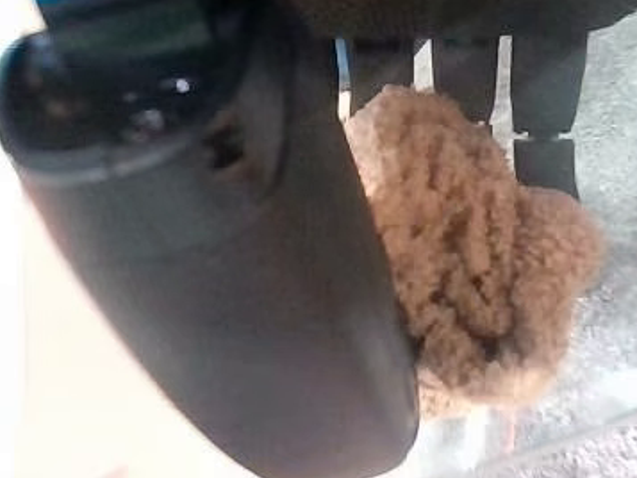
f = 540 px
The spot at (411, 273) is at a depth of 3.4 inches.
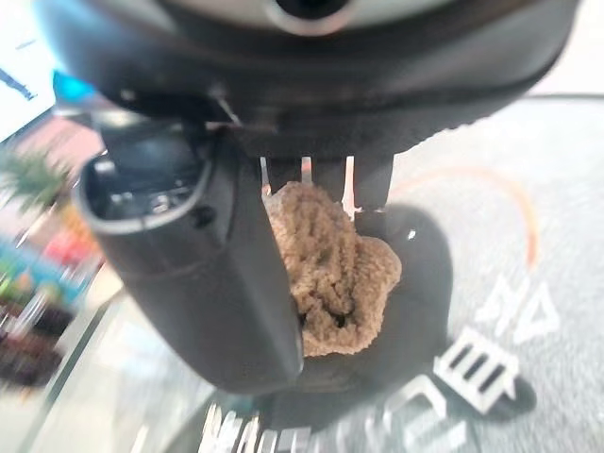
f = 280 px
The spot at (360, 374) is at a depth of 5.1 inches.
